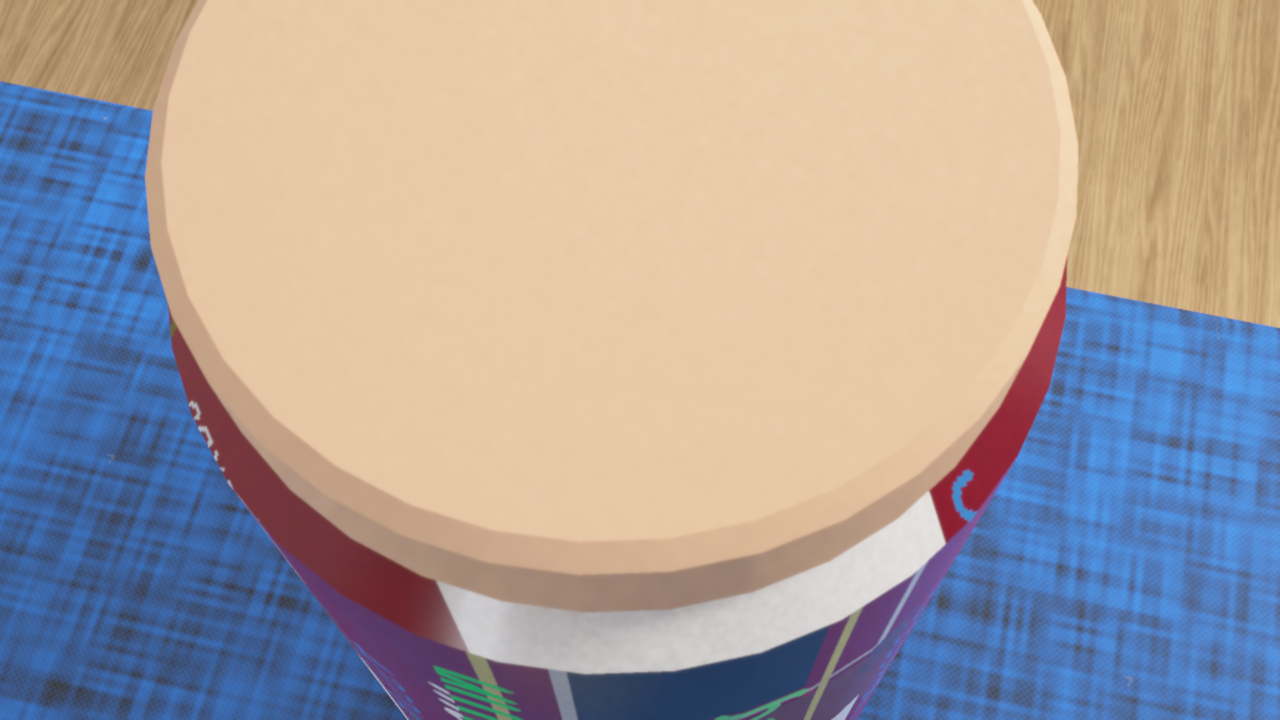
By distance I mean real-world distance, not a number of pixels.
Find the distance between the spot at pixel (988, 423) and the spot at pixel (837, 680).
4.2 centimetres
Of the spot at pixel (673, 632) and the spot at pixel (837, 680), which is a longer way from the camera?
the spot at pixel (837, 680)
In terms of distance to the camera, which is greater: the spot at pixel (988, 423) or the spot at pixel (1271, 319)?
the spot at pixel (1271, 319)
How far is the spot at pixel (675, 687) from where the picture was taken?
13.6 centimetres
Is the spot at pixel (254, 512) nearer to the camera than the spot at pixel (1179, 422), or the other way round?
the spot at pixel (254, 512)
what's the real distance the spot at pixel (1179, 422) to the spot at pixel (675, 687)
17.6 centimetres
